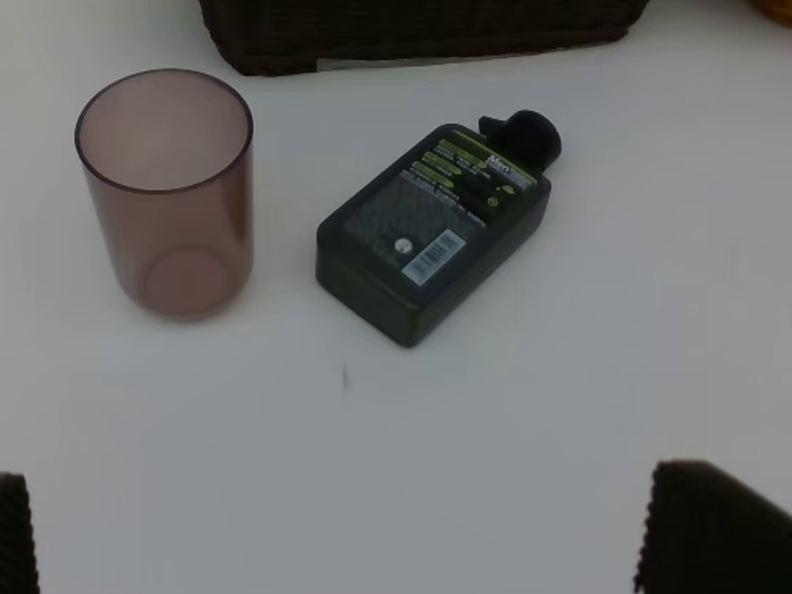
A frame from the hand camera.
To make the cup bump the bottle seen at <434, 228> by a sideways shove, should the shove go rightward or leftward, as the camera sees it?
rightward

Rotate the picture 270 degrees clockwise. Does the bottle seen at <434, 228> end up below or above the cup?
above

